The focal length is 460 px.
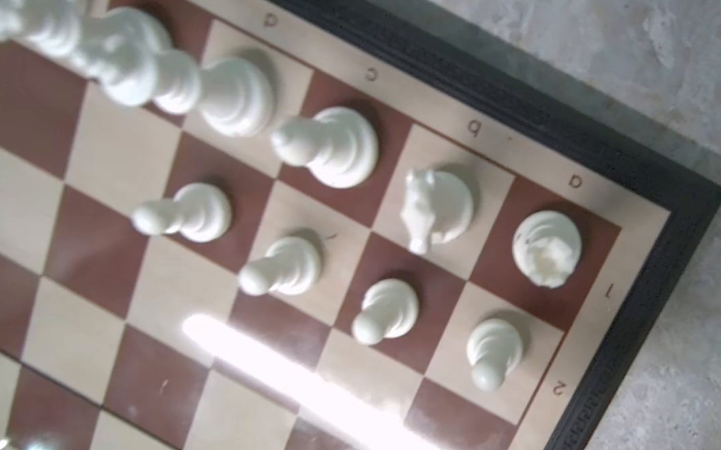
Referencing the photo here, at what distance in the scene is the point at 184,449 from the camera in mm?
168

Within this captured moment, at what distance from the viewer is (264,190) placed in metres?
0.15

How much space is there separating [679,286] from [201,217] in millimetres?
140

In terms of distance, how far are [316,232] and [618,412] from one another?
0.11m

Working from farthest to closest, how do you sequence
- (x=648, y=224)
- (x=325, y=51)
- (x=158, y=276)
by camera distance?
(x=158, y=276)
(x=325, y=51)
(x=648, y=224)

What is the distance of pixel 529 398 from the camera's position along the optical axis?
0.406 ft

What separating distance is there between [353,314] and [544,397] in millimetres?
61

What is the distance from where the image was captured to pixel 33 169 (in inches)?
6.86

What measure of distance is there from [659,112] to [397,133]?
0.07m

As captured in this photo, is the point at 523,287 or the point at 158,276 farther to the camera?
the point at 158,276

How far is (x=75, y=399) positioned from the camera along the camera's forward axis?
18.0 centimetres

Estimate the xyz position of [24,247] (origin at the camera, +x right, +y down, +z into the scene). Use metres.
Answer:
(-0.102, 0.008, 0.179)

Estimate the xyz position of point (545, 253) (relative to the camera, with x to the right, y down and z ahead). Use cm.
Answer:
(4.1, 0.6, 9.5)

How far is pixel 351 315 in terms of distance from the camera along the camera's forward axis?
141 millimetres

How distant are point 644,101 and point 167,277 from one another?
152mm

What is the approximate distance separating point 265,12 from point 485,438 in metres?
0.13

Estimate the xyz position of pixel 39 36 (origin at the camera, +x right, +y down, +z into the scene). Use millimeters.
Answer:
(-67, -38, 128)

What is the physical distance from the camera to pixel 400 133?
13.1cm

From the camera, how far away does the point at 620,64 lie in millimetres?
120

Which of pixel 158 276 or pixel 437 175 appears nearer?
pixel 437 175

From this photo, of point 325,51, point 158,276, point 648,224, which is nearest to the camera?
point 648,224

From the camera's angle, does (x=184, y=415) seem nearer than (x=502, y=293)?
No

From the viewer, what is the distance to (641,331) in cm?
11.1
